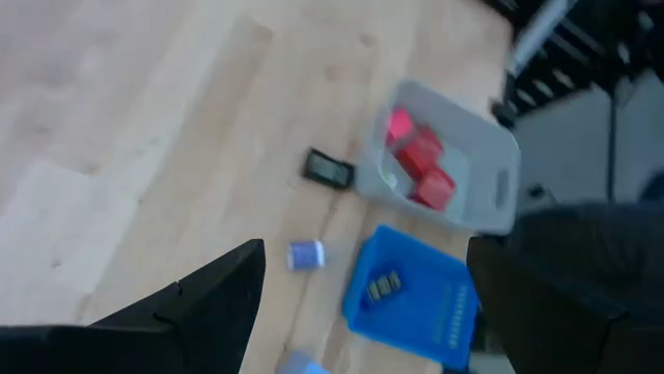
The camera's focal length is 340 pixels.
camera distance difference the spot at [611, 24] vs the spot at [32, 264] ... 37 cm
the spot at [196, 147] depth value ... 36 cm
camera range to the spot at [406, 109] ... 44 cm
